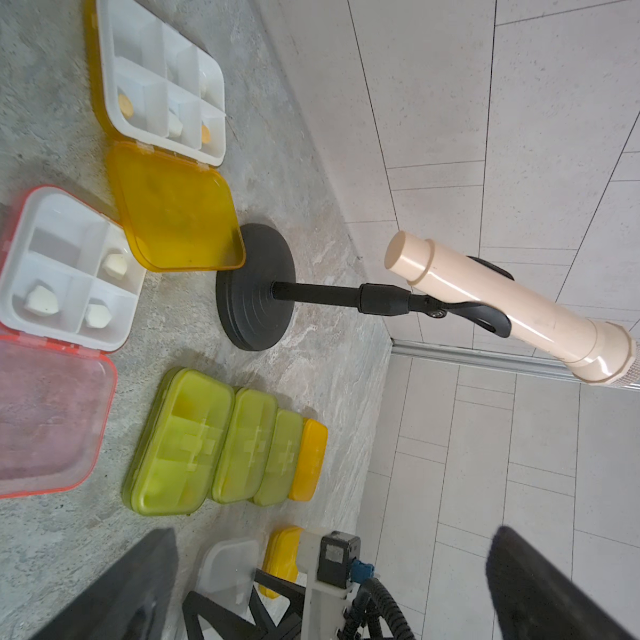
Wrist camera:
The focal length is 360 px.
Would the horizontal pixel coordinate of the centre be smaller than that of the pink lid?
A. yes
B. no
B
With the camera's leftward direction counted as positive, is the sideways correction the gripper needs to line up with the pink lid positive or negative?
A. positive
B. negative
A
